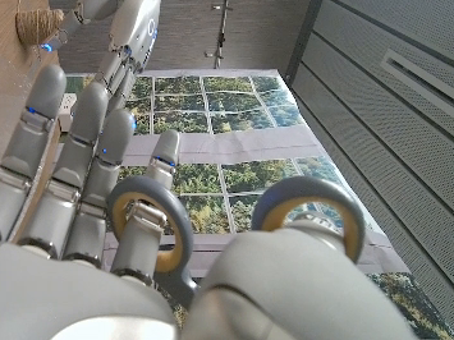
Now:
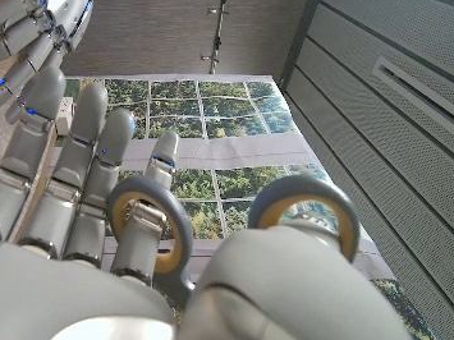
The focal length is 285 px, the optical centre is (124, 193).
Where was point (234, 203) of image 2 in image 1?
[241, 197]
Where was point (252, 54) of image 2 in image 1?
[257, 50]
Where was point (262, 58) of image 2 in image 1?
[268, 53]
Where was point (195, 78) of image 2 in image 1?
[199, 73]
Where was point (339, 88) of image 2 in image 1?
[346, 83]
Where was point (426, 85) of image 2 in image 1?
[437, 76]
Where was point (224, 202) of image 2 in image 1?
[231, 196]
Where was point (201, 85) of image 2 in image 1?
[205, 80]
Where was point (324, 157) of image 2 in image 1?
[331, 152]
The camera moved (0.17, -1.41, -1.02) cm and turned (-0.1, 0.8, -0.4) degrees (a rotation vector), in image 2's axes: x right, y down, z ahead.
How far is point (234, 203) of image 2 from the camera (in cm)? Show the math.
Same point in image 1: (241, 197)
Lens distortion: small
Without the rotation = (241, 197) rotated by (0.1, -0.8, 0.4) degrees = (236, 197)
Shift in y = 197 - 203 = -6 px, too small to triangulate
Depth ~ 73.3 cm
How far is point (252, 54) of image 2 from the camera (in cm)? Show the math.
Same point in image 1: (257, 50)
Lens distortion: small, but non-square pixels can throw off triangulation
Depth ~ 210.2 cm
